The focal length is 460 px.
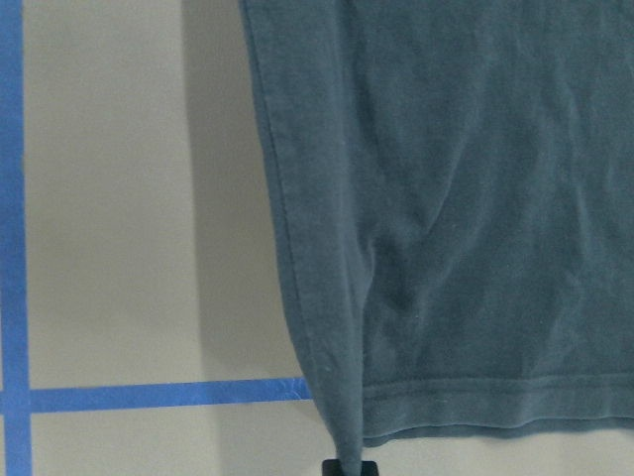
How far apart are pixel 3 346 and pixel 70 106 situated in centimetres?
10.0

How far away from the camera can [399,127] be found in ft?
0.66

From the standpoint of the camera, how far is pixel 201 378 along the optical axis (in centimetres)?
19.6

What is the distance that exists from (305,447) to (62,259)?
13.0cm

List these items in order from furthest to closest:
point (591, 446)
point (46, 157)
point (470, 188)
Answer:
1. point (591, 446)
2. point (470, 188)
3. point (46, 157)

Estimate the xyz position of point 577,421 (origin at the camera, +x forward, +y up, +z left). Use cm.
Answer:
(22.6, -8.9, -12.8)

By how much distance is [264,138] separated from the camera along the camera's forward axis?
16.5 cm

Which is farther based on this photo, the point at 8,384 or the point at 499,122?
the point at 499,122

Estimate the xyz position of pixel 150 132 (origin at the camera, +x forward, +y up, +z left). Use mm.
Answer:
(188, 44, 68)

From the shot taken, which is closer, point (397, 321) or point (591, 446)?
point (397, 321)

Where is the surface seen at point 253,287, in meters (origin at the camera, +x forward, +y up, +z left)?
(0.197, -0.020, 0.028)

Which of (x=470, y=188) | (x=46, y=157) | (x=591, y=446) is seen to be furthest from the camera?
(x=591, y=446)

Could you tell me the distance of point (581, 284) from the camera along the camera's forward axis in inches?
8.62

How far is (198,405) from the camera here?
197mm

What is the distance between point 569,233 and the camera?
217 mm

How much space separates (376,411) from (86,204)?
15.1cm

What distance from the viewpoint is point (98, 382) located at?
190 mm

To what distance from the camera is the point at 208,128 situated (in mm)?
191

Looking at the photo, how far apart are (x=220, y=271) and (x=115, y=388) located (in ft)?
0.21

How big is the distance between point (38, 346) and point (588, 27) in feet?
0.92

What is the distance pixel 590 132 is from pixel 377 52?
10.9cm

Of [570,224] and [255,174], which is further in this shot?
[570,224]

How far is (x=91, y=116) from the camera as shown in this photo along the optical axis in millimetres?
184
